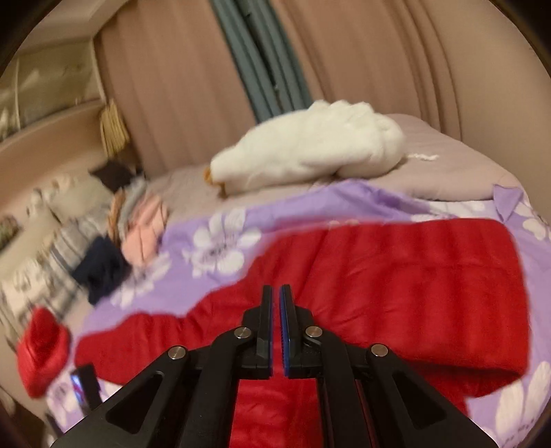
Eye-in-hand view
Q1. Depth of the white plush toy at [310, 151] from the viewer, in inches?
A1. 19.5 inches

Q2. Which one is deeper in the image, the spot at pixel [256, 211] or the spot at pixel [222, 138]?
A2. The spot at pixel [222, 138]

Q3. Estimate the distance between the camera and the spot at pixel [385, 170]. (Unit: inches)
A3. 17.9 inches

